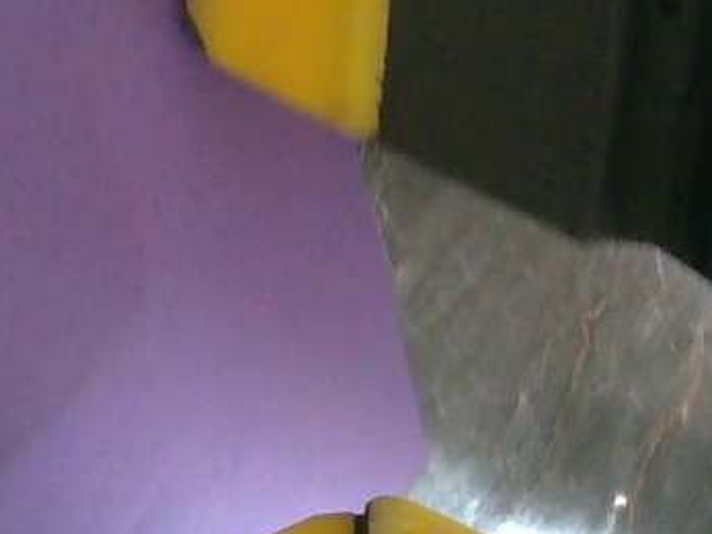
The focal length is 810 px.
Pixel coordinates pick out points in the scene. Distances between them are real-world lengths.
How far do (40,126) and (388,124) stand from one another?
0.159 ft

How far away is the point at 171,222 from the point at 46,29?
0.03 meters

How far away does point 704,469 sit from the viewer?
30.0 cm

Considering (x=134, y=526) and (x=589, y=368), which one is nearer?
(x=134, y=526)

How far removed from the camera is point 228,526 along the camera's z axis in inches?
5.58

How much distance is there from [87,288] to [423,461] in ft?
0.30

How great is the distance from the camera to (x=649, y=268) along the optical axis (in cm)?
25.1

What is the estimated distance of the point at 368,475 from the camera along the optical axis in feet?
0.55

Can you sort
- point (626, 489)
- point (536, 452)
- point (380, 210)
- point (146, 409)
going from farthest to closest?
point (626, 489)
point (536, 452)
point (380, 210)
point (146, 409)

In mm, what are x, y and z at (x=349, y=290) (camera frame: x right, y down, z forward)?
(-1, 4, 158)

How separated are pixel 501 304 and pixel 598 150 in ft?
0.31

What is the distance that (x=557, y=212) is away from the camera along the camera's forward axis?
0.10 metres

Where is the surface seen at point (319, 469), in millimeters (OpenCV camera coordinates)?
(-7, 39, 156)

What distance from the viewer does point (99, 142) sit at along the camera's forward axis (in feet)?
0.39

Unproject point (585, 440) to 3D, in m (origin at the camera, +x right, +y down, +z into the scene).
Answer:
(0.066, 0.050, 0.231)

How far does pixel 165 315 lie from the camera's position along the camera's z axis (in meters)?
0.13

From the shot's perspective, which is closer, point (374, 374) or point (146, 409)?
point (146, 409)

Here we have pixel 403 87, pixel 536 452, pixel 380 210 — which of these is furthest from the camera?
pixel 536 452

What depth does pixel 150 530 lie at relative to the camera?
13.1cm

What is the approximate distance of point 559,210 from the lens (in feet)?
0.34

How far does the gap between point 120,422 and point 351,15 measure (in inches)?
2.76

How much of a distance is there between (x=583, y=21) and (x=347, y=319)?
7.7cm

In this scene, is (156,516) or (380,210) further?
(380,210)
